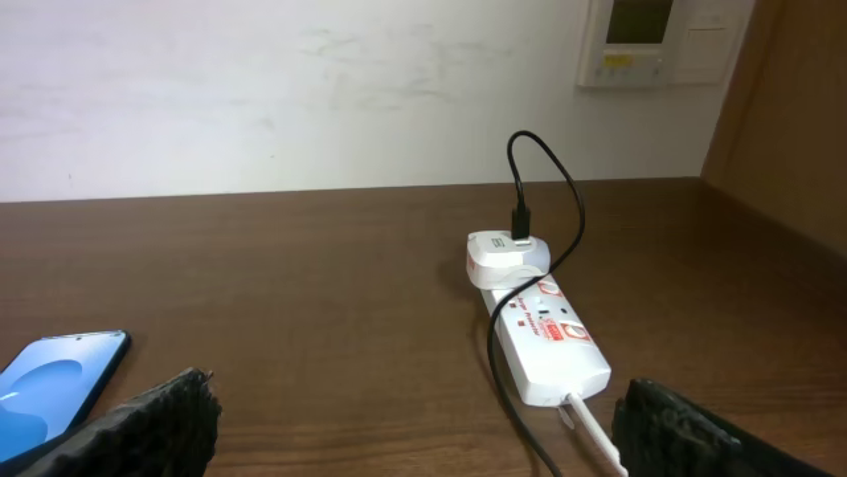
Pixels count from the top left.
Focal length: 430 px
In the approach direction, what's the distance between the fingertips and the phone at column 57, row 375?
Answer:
0.162m forward.
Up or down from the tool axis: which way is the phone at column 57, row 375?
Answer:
Move down.
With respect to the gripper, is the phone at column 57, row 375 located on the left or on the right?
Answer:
That's left.
